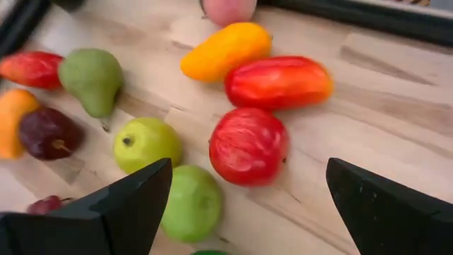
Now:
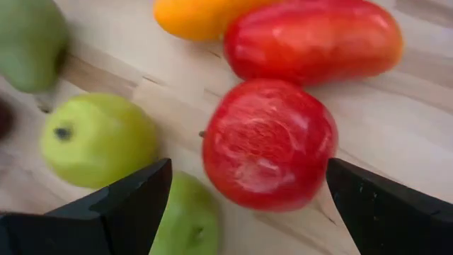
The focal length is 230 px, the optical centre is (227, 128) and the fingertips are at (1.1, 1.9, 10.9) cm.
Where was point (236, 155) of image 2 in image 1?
[227, 150]
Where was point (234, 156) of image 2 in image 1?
[225, 150]
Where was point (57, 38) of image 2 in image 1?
[116, 82]
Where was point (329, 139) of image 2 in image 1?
[280, 140]
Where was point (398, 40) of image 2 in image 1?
[328, 81]
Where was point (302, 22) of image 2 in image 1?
[269, 72]
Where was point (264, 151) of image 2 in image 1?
[242, 147]
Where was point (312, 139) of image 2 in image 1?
[269, 140]
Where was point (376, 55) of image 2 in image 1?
[314, 91]
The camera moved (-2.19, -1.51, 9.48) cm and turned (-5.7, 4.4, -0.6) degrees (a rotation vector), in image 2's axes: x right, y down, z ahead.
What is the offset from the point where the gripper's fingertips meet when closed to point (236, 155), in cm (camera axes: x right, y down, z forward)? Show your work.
Same point in image 1: (227, 150)
Lens distortion: small
Corrected for the turn = (227, 150) rotated by (5.7, -4.4, 0.6) degrees = (209, 127)
Shift in y = 127 - 155 = -28 px
Pixels from centre = 127 - 128 = -1 px
Depth = (focal length * move down - pixels from centre * move ahead) / shift = (230 * (-1.51) - (-1) * 9.48) / (-28) = (-347.3 - (-9.48)) / (-28) = -337.82 / (-28) = 12.1 cm
Right of the camera = (x - centre x) * depth / focal length = (236 - 227) * 12.1 / 230 = 0.5 cm
Down from the camera = (y - centre y) * depth / focal length = (155 - 128) * 12.1 / 230 = 1.4 cm
From the fingertips = (right, down, depth) - fingertips = (0.5, 1.4, 12.1) - (1.1, 1.9, 10.9) = (-0.6, -0.5, 1.2) cm
If I closed now, would that point be between the fingertips? maybe
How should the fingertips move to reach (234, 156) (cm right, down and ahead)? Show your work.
Same point in image 1: (225, 150)
Lens distortion: small
Corrected for the turn = (225, 150) rotated by (5.7, -4.4, 0.6) degrees = (207, 127)
Shift in y = 127 - 156 = -29 px
Pixels from centre = 127 - 128 = -1 px
Depth = (focal length * move down - pixels from centre * move ahead) / shift = (230 * (-1.51) - (-1) * 9.48) / (-29) = (-347.3 - (-9.48)) / (-29) = -337.82 / (-29) = 11.6 cm
Right of the camera = (x - centre x) * depth / focal length = (234 - 227) * 11.6 / 230 = 0.4 cm
Down from the camera = (y - centre y) * depth / focal length = (156 - 128) * 11.6 / 230 = 1.4 cm
From the fingertips = (right, down, depth) - fingertips = (0.4, 1.4, 11.6) - (1.1, 1.9, 10.9) = (-0.7, -0.5, 0.7) cm
If I closed now, would that point be between the fingertips? maybe
